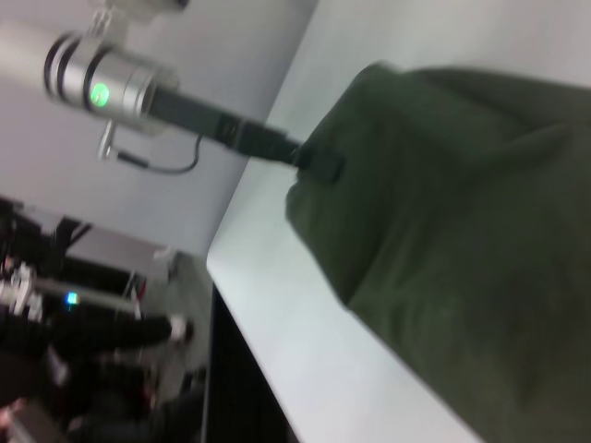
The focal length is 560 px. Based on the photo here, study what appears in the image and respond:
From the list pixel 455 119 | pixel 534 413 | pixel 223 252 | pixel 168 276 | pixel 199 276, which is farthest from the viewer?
pixel 168 276

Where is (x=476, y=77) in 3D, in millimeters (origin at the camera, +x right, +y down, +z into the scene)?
(128, -107, 412)

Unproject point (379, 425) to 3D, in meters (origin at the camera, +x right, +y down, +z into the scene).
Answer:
(0.055, 0.142, 0.397)

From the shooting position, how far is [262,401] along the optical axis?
0.676 metres

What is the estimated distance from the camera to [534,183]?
0.340 m

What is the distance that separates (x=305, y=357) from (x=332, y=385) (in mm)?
54

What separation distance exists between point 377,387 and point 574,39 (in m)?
0.270

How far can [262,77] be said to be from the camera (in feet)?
2.782

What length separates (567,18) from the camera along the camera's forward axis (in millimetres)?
371

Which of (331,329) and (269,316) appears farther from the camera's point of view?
(269,316)

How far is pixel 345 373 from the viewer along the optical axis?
448 mm

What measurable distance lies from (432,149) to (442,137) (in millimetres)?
11

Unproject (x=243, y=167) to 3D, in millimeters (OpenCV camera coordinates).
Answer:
(-86, -84, 834)

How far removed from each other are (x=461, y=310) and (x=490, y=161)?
0.343ft

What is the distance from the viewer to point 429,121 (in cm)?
42.7

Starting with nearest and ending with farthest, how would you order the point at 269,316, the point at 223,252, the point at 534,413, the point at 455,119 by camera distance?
the point at 534,413, the point at 455,119, the point at 269,316, the point at 223,252

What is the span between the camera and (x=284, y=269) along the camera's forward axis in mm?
593

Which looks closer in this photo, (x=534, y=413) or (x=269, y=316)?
(x=534, y=413)

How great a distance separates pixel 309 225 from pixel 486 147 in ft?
0.592

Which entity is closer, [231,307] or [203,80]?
[231,307]

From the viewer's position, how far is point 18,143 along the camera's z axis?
0.742 meters

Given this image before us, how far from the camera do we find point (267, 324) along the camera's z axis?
23.04 inches

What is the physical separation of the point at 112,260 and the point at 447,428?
293.6cm
